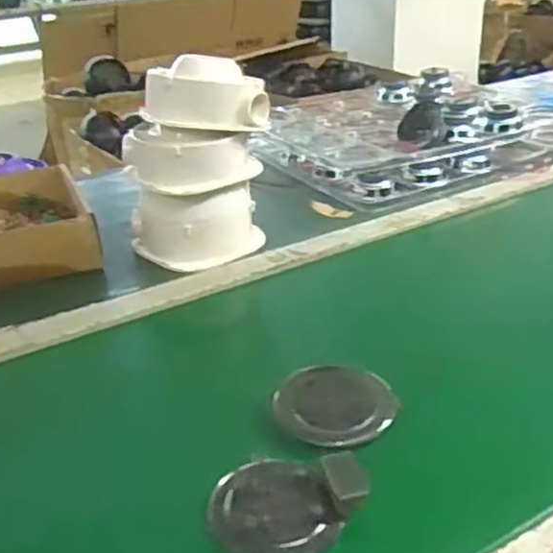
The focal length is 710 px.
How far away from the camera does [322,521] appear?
0.46 meters

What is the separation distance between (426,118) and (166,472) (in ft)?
1.92

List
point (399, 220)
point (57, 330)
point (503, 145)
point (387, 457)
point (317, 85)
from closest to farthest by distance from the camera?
point (57, 330), point (399, 220), point (387, 457), point (503, 145), point (317, 85)

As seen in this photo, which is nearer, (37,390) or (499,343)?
(37,390)

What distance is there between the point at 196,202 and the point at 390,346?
38.0 centimetres

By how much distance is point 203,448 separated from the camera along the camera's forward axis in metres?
0.90

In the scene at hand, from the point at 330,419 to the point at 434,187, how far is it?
51.0 centimetres

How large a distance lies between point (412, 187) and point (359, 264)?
12.3cm

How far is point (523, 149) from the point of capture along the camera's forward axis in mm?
1105

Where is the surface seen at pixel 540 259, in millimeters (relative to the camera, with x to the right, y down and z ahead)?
(381, -24, 1039)

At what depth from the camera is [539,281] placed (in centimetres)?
104.3

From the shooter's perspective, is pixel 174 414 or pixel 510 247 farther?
pixel 510 247

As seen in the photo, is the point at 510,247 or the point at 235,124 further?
the point at 510,247

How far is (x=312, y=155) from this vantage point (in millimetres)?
1032

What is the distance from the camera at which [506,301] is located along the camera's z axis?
1038 mm

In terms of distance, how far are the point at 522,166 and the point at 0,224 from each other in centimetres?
69.7

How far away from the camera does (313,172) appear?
3.311 feet

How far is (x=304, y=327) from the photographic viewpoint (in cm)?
93.5

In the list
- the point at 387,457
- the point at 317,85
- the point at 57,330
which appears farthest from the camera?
the point at 317,85

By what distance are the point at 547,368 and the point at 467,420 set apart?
144 millimetres

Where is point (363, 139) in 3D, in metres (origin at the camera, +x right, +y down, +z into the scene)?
(0.124, -0.196, 1.025)

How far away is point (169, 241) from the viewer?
0.78 meters

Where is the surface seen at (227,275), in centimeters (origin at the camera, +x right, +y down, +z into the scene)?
(-5.4, -0.2, 77.2)
